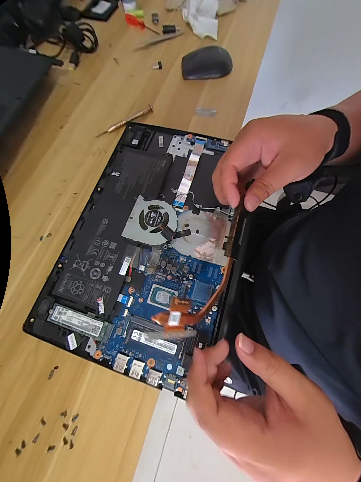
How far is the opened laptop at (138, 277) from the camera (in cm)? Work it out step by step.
Endpoints: (211, 136), (105, 367)
Physical span: about 36.7 cm
Apparent span = sqrt((211 - 105)^2 + (367 - 136)^2) = 254 px
Focal length: about 180 px
Depth = focal length * physical span / apparent span = 180 * 36.7 / 254 = 26.0 cm
